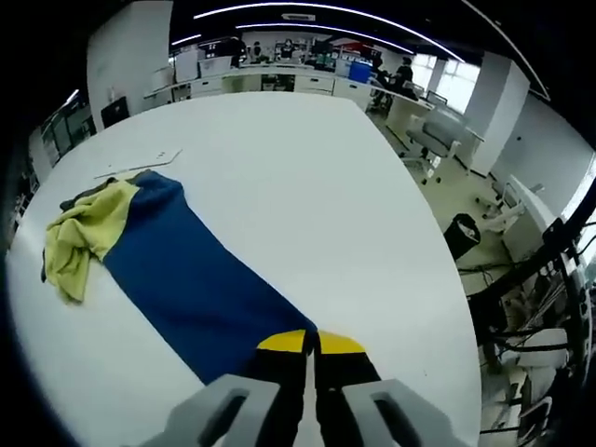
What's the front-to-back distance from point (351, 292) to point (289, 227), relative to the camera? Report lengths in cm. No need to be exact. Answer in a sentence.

The front-to-back separation from point (351, 292) back to point (289, 227) is 4 cm.

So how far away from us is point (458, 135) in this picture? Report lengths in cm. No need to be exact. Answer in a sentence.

The z-distance from the camera to point (458, 135) is 144 cm.

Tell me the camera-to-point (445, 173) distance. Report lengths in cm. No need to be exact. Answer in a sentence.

The z-distance from the camera to point (445, 173) is 215 cm.

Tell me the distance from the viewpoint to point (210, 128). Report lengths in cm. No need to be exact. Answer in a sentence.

Point (210, 128) has a depth from the camera of 37 cm.

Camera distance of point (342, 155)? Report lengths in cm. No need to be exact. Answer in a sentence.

Point (342, 155) sits 33 cm from the camera.

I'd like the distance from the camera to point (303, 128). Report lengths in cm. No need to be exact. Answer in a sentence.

Point (303, 128) is at a depth of 40 cm.

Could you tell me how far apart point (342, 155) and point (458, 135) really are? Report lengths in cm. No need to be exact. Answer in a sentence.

A straight line from point (342, 155) to point (458, 135) would be 219 cm long.

